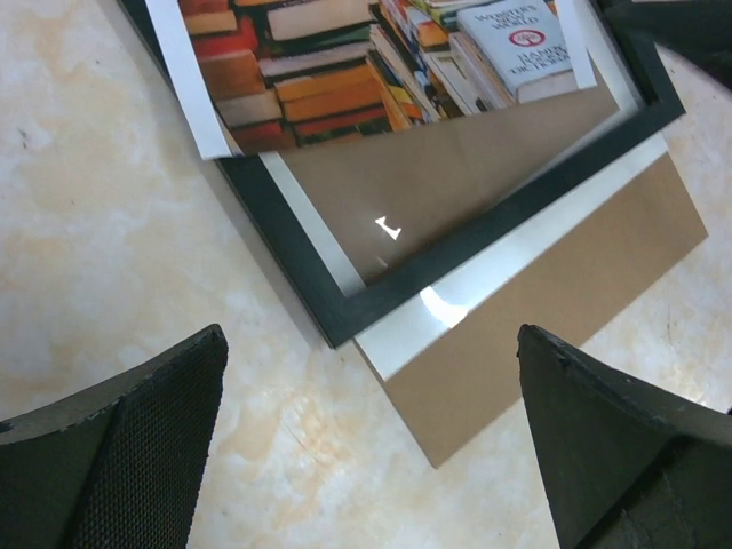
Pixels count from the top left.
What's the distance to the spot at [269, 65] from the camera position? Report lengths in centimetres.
roughly 29.6 centimeters
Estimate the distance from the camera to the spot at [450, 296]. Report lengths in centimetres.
roughly 33.3 centimeters
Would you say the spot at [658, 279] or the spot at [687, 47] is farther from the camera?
the spot at [658, 279]
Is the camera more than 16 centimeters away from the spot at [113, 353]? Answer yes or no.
yes
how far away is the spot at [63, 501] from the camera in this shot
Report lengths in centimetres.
roughly 7.1 centimeters
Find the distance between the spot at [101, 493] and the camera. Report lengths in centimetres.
roughly 8.1 centimeters
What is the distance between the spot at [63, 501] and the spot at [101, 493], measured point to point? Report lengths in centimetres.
roughly 1.0 centimeters
